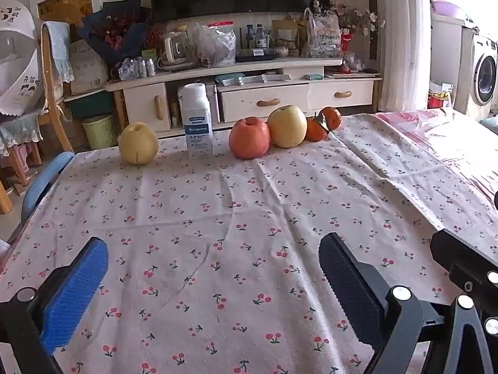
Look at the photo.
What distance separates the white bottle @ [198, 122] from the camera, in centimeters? 46.6cm
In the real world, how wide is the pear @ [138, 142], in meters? 0.079m
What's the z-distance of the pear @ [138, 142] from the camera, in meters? 0.477m
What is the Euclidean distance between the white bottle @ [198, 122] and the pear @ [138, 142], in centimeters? 11.7cm
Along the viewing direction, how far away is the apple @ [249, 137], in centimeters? 45.2cm
